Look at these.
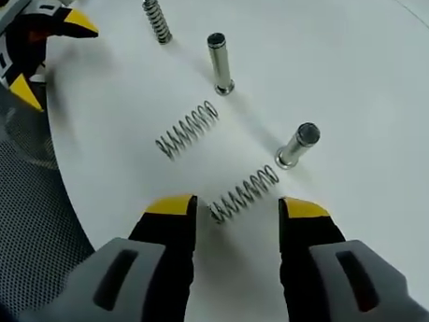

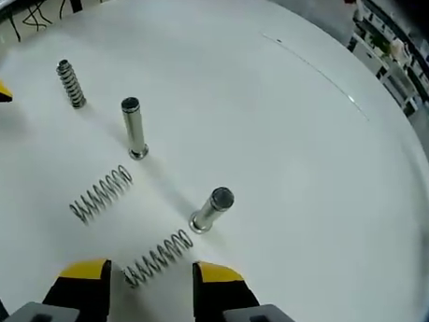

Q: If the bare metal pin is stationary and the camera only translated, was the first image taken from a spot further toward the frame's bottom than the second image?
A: yes
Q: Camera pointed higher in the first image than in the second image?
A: no
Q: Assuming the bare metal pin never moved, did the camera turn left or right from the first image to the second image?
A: right
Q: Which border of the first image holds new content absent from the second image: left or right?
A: left
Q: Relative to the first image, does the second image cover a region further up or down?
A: up
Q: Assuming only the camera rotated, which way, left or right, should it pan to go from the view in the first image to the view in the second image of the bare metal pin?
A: right
